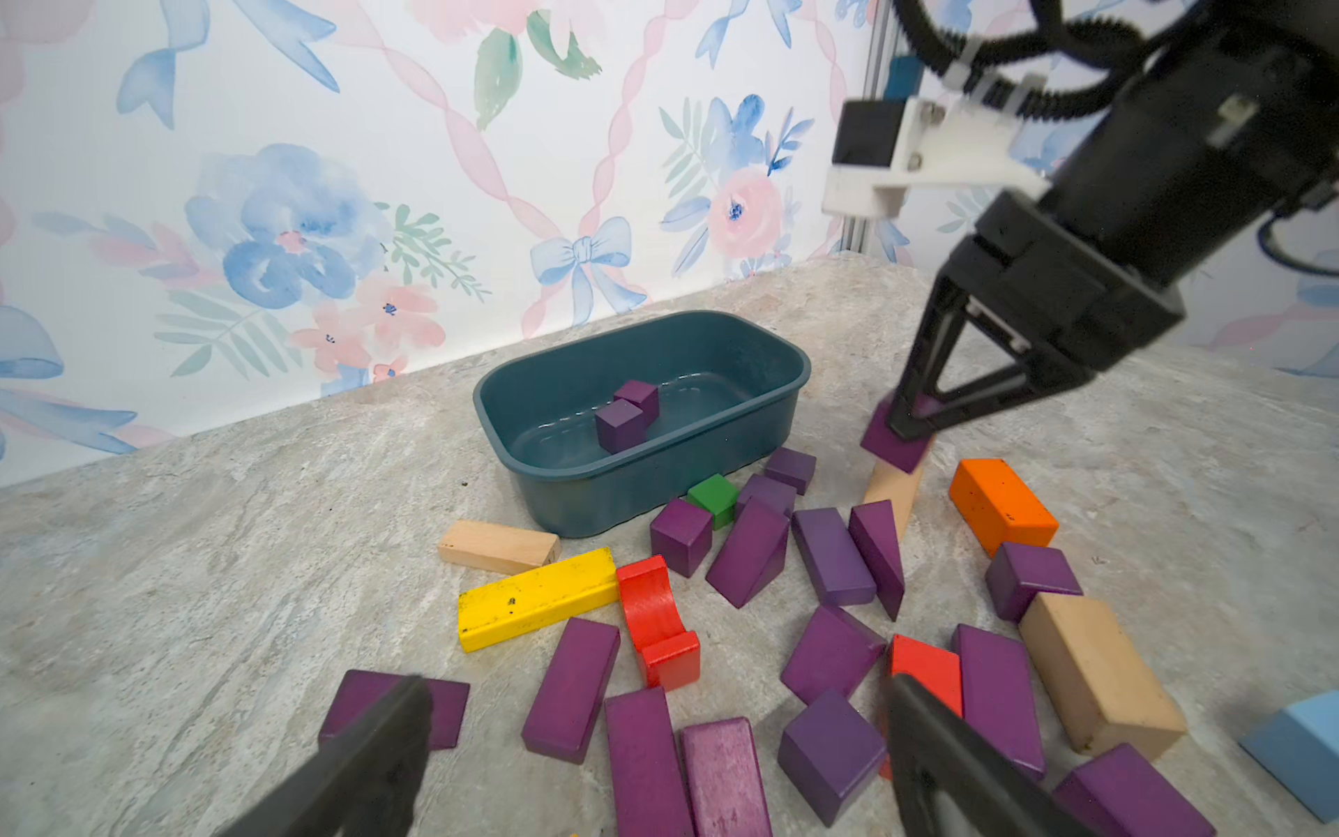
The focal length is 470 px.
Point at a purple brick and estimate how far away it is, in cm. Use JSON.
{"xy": [644, 757], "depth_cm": 19.9}
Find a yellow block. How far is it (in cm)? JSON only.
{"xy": [532, 600], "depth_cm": 26.4}
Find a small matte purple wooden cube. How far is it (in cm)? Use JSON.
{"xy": [1029, 570], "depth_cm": 24.6}
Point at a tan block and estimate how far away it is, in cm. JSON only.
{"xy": [1113, 702], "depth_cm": 19.3}
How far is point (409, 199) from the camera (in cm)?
49.1
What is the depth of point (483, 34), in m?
0.47
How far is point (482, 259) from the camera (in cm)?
55.1
